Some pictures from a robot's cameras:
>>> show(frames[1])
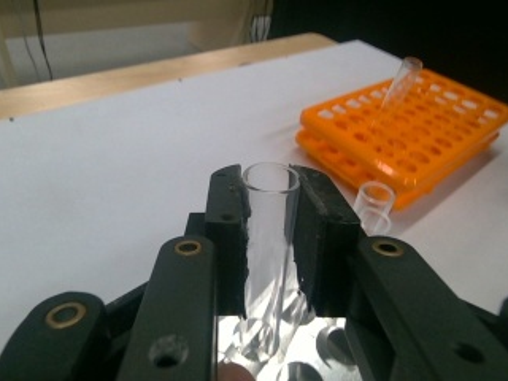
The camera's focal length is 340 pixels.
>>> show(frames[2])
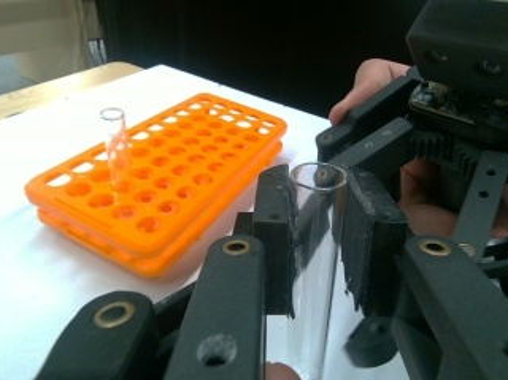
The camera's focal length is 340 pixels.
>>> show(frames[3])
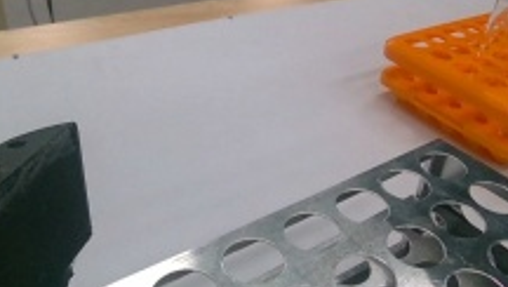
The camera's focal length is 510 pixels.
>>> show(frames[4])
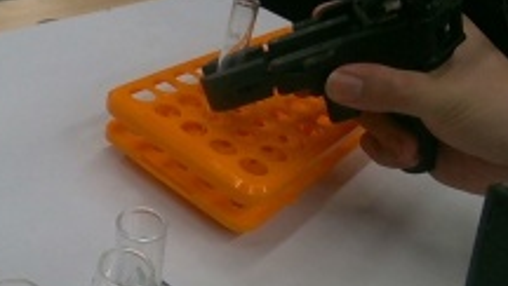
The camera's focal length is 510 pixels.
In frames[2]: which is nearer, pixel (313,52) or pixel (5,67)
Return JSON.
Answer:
{"answer": "pixel (313,52)"}
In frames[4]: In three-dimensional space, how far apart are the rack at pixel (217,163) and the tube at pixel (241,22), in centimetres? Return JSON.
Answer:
{"answer_cm": 7.8}
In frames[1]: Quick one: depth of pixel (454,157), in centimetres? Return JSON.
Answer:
{"answer_cm": 31.6}
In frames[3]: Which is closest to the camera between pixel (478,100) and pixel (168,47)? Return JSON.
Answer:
{"answer": "pixel (478,100)"}
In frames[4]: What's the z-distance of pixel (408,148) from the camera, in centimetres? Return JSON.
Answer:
{"answer_cm": 31.9}
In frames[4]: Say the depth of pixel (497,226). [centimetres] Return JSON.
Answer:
{"answer_cm": 9.2}
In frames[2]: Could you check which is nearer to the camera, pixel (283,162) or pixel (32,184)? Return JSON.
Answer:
{"answer": "pixel (32,184)"}
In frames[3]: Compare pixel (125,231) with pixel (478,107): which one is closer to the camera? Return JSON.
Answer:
{"answer": "pixel (125,231)"}
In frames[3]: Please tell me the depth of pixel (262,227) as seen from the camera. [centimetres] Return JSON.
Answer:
{"answer_cm": 16.3}
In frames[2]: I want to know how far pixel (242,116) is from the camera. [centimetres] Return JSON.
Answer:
{"answer_cm": 40.2}
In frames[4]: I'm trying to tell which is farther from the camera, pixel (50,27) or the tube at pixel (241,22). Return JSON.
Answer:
{"answer": "pixel (50,27)"}
